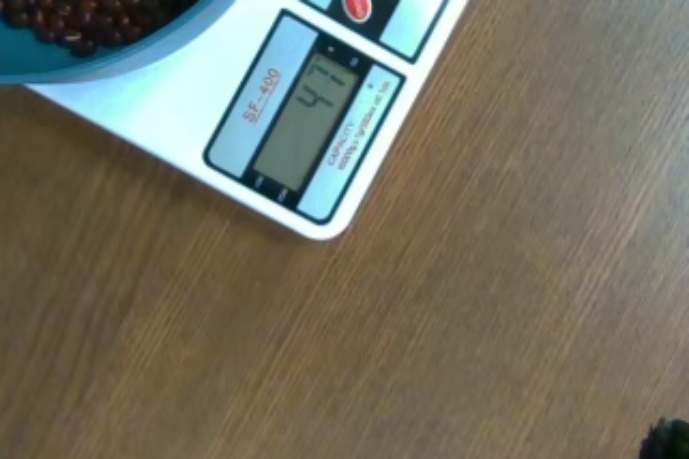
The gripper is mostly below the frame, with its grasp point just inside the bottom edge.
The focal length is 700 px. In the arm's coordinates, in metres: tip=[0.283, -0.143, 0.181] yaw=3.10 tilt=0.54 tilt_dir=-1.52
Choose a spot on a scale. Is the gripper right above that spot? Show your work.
Scale: at (323, 119)
Where the gripper would land: (346, 326)
Gap right in the picture ≈ -0.010 m
Gap up in the picture ≈ 0.083 m
Picture right, in the arm's axes = (cos(yaw), sin(yaw)) = (cos(3.10), sin(3.10)) = (-0.999, 0.042)
Picture up, in the arm's axes = (-sin(yaw), cos(yaw)) = (-0.042, -0.999)
Move = gap right × picture right + gap up × picture up = -0.010 × (-0.999, 0.042) + 0.083 × (-0.042, -0.999) = (0.007, -0.083) m
Target = tip + move = (0.283, -0.143) + (0.007, -0.083) = (0.290, -0.226) m
Length of the move = √(0.007² + (-0.083)²) = 0.083 m
Lined up (within 0.02 m)? 0.083 ≥ 0.02, so no
